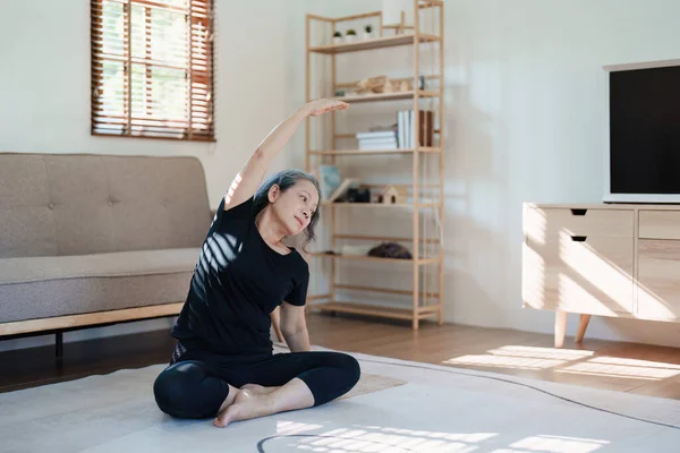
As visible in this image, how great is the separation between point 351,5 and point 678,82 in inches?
90.4

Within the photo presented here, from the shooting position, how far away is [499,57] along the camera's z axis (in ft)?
15.7

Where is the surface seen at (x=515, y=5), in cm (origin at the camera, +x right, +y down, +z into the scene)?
(95, -120, 471)

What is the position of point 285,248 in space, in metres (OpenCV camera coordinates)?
(-0.17, 0.07, 2.75)

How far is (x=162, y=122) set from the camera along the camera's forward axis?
15.9ft

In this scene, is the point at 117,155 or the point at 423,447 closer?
the point at 423,447

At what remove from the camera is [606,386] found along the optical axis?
329 centimetres

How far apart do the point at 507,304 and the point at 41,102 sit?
8.77 feet

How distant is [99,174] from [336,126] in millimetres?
1859

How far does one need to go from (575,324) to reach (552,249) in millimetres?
623

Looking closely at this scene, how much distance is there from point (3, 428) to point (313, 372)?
0.94m

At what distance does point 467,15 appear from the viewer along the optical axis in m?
4.92

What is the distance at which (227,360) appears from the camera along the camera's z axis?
268 centimetres

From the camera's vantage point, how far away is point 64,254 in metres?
4.00

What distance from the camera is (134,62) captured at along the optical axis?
4707 mm

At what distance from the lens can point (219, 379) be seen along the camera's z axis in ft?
8.44

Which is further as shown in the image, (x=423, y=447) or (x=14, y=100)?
(x=14, y=100)

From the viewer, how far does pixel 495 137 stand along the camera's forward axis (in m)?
4.80

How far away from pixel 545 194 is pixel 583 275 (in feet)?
2.39

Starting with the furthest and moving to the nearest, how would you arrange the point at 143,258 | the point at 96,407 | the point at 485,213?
the point at 485,213, the point at 143,258, the point at 96,407

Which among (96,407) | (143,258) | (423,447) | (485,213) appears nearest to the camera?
(423,447)

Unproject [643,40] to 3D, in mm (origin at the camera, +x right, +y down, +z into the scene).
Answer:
(1479, -910, 4223)

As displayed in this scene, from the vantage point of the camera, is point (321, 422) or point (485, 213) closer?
point (321, 422)
